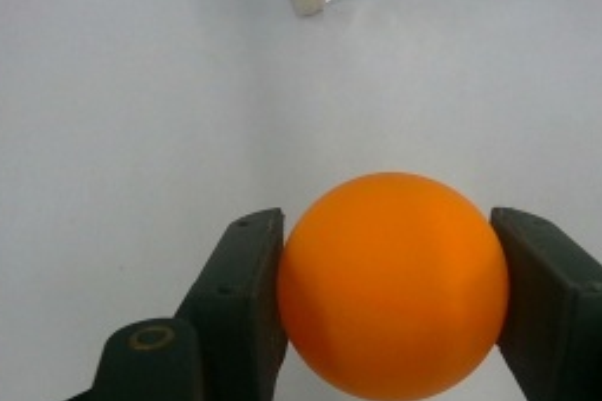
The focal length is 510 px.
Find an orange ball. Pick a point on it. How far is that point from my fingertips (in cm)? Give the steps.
Where the fingertips would meet: at (391, 300), depth ≈ 11.2 cm
Orange ball: at (390, 267), depth ≈ 8.9 cm
Ahead = object depth - fingertip depth = 8.9 - 11.2 = -2.3 cm
Right of the fingertips ≈ -0.2 cm
Down from the fingertips ≈ -0.7 cm
Straight-line distance = √(ahead² + right² + down²) = √((-2.3)² + (-0.2)² + (-0.7)²) = 2.4 cm
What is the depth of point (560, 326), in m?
0.079
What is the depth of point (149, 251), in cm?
20.9
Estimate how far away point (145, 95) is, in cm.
21.6
